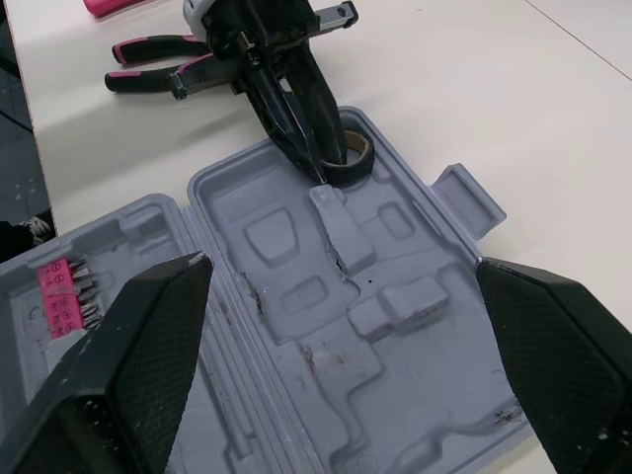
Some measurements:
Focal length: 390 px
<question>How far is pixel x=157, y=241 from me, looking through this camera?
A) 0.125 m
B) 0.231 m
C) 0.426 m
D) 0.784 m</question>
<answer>B</answer>
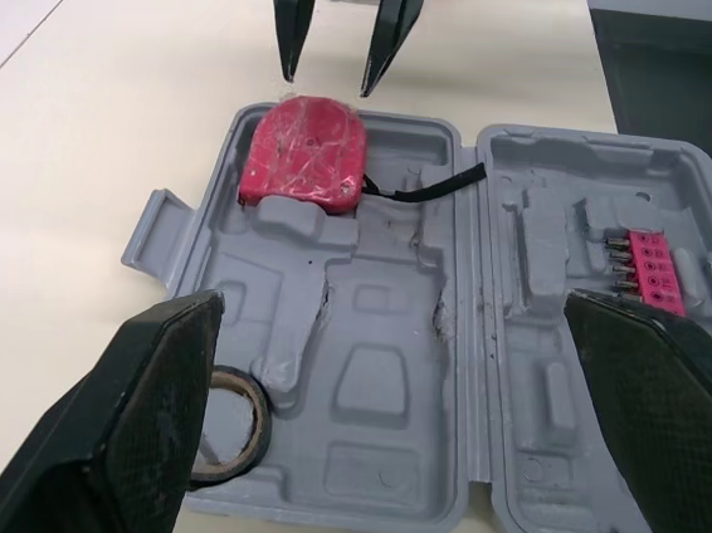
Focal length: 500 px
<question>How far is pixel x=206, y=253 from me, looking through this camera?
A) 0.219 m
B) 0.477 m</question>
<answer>A</answer>
